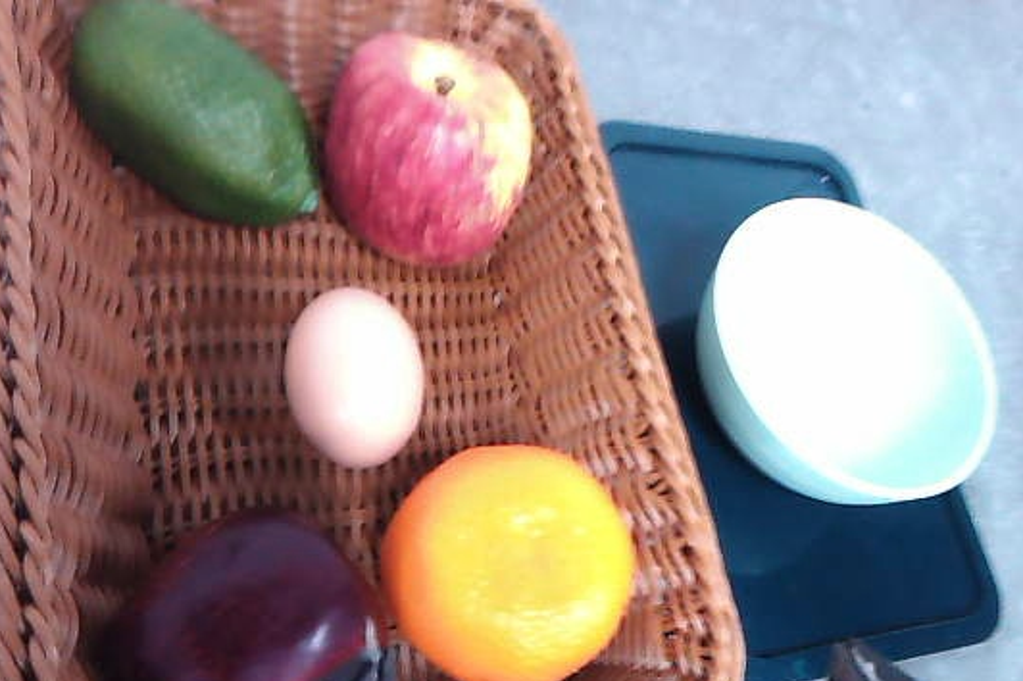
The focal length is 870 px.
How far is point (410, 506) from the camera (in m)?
0.262
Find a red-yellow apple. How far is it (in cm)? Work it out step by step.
Location: (431, 124)
Opposite edges: (400, 258), (453, 45)
Span in the image = sqrt((453 - 400)^2 + (258 - 45)^2) = 219 px
True span: about 7.6 cm
Depth = focal length * true span / span in the image = 870 * 7.6 / 219 = 30.2 cm
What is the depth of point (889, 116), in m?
0.530
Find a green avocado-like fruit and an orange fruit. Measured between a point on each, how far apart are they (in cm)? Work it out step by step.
Green avocado-like fruit: at (183, 104), depth: about 27.1 cm
Orange fruit: at (508, 549), depth: about 25.1 cm
Difference across the image: about 17.0 cm
Depth difference = 27.1 - 25.1 = 2.0 cm
Distance = sqrt(difference across the image^2 + depth difference^2) = sqrt(17.0^2 + 2.0^2) = 17.1 cm
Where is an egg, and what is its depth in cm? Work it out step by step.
Location: (354, 374)
Opposite edges: (354, 289), (354, 466)
Span in the image = 466 - 289 = 177 px
True span: about 5.9 cm
Depth = focal length * true span / span in the image = 870 * 5.9 / 177 = 29.0 cm
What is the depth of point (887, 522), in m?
0.412
